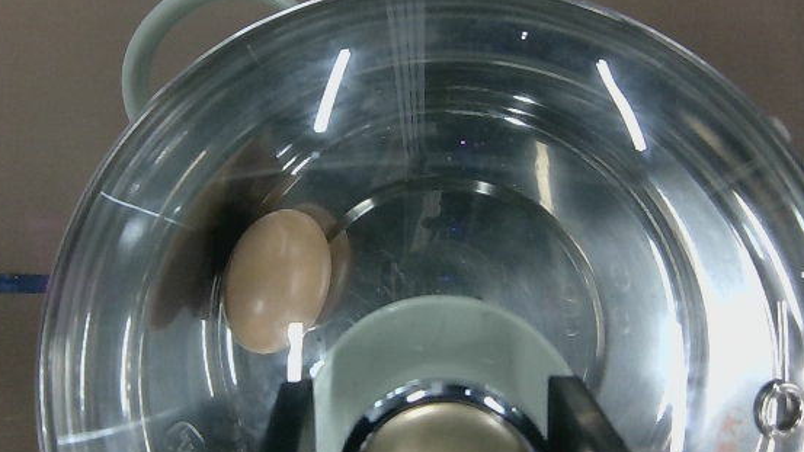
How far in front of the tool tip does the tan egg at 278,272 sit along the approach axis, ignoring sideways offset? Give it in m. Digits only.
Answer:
0.103
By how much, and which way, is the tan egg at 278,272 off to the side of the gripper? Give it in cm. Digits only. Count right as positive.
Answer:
-5.1
